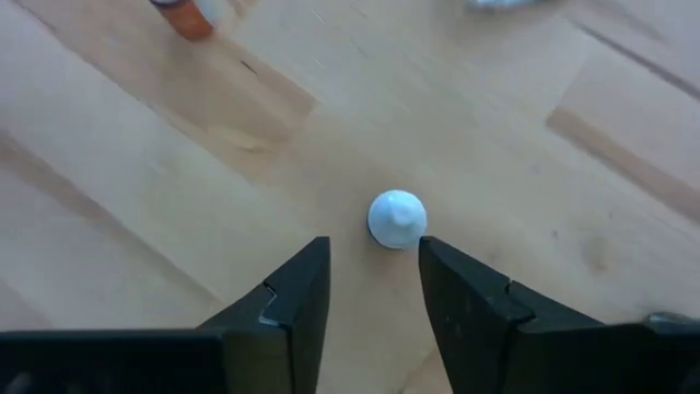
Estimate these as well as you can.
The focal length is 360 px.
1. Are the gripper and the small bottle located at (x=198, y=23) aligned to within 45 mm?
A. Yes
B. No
B. No
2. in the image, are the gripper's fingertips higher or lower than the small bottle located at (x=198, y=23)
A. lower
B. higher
A. lower
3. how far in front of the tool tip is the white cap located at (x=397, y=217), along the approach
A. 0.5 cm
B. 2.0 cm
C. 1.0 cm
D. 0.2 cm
B. 2.0 cm
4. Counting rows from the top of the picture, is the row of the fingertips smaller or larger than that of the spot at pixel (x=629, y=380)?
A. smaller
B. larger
A. smaller
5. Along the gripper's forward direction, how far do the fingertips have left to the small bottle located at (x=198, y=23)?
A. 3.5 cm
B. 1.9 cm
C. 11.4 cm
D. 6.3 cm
D. 6.3 cm
